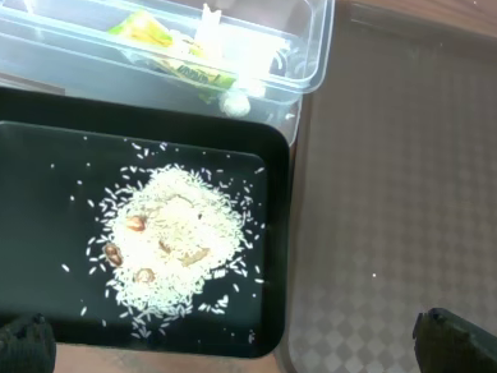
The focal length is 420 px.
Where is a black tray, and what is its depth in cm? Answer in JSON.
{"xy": [33, 148], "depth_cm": 35.6}
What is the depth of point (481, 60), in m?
0.473
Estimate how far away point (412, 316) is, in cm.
35.0
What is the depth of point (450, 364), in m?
0.083
